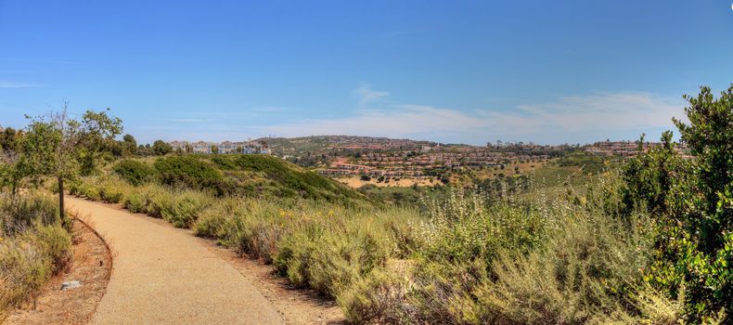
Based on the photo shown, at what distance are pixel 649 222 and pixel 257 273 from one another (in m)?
6.04

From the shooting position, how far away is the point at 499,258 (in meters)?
4.90

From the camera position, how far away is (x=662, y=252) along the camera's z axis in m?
3.42

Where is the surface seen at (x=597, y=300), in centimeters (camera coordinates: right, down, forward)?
(195, 116, 374)

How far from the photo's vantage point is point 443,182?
67938mm

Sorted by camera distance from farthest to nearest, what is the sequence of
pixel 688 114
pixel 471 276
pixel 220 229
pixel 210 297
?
pixel 220 229 → pixel 210 297 → pixel 471 276 → pixel 688 114

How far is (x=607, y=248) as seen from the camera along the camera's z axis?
4.20m

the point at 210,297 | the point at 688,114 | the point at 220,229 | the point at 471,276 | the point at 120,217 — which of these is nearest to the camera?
the point at 688,114

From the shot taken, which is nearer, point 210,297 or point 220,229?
point 210,297

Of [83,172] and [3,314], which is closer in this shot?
[3,314]

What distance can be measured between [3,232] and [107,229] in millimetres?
2293

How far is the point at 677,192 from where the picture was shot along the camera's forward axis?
418cm

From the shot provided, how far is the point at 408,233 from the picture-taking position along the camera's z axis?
299 inches

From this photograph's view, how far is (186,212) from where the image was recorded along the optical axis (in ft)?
40.4

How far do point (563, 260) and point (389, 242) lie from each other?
10.4ft

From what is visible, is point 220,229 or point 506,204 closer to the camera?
point 506,204

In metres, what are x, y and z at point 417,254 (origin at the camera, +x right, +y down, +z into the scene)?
(0.65, 1.20, 5.73)

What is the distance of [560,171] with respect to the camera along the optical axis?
4703 cm

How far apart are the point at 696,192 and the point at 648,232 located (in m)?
0.51

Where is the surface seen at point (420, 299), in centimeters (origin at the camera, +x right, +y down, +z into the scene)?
(57, 145, 469)

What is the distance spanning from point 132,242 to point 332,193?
37.9 meters

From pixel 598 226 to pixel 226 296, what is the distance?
4834mm

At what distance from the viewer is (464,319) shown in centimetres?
418
